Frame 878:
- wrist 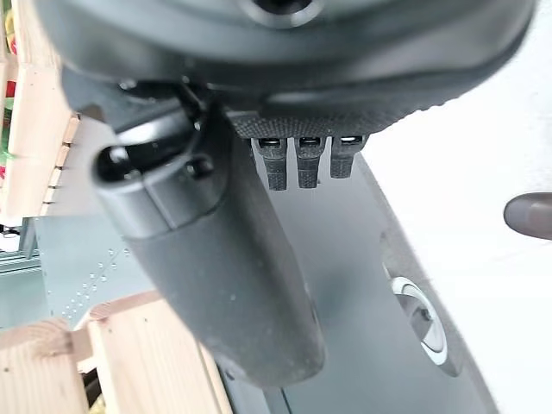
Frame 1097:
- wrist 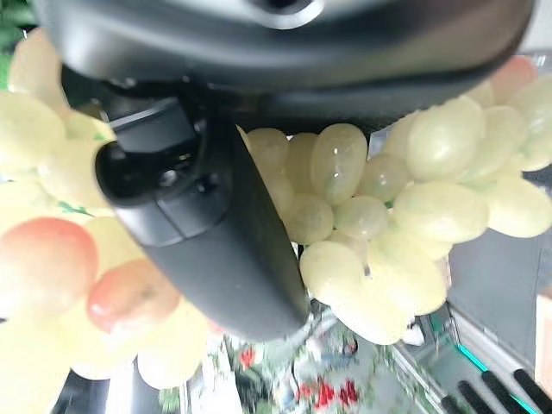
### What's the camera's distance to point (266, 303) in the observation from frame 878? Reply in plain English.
7.0cm, roughly.

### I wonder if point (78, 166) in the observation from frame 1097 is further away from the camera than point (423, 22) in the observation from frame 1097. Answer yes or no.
Yes.

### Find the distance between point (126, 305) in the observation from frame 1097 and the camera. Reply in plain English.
7.5cm.

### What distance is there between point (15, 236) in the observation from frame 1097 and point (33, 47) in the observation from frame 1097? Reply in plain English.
approx 5.4cm

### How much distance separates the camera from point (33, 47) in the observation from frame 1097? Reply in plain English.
Its depth is about 7.3cm.

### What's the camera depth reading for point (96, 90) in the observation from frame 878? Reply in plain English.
About 4.8cm from the camera.

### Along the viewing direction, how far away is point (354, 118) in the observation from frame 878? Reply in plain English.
Close to 6.5cm.

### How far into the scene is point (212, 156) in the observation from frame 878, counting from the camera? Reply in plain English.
Its depth is about 5.2cm.

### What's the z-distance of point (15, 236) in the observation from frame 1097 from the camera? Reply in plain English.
Around 6.6cm.

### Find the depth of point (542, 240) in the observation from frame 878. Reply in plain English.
About 39.0cm.

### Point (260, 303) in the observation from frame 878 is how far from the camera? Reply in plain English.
Depth: 7.0cm.

